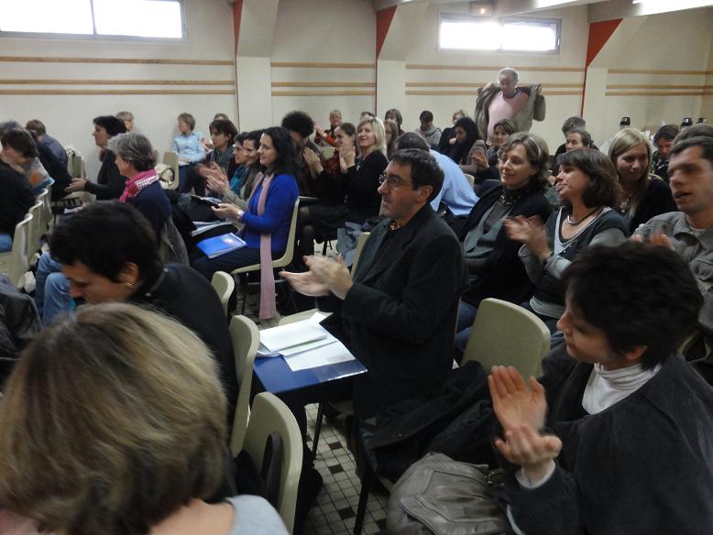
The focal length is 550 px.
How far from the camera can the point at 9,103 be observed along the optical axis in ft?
22.7

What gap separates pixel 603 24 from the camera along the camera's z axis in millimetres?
9836

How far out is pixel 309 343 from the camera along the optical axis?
2113mm

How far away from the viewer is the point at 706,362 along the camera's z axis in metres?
1.73

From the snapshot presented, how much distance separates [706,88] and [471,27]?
5.63 meters

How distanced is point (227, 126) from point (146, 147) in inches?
86.5

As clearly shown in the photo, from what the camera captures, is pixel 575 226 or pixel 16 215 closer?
pixel 575 226

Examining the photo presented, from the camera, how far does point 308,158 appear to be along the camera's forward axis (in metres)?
4.55

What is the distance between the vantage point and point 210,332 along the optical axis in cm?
166

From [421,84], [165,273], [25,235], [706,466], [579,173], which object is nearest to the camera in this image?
[706,466]

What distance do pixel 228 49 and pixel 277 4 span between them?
1.06 metres

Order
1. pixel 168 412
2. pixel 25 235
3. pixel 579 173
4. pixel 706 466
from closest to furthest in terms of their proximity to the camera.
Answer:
pixel 168 412, pixel 706 466, pixel 579 173, pixel 25 235

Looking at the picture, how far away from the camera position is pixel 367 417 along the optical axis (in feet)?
6.33

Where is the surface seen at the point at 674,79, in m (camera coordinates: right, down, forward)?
(6.44, -3.82, 11.08)

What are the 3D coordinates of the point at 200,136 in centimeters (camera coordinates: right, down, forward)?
(-220, -186, 770)

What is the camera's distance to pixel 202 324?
1.66 m

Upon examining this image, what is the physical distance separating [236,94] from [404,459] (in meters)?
7.33

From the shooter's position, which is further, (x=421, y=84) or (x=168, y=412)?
(x=421, y=84)

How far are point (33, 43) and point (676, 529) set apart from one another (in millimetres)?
8129

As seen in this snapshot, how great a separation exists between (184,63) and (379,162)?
4.68 m

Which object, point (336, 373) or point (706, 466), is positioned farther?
point (336, 373)

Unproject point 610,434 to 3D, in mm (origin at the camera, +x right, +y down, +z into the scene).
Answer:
(516, 340, 1108)

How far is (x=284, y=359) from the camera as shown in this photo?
2.00 metres
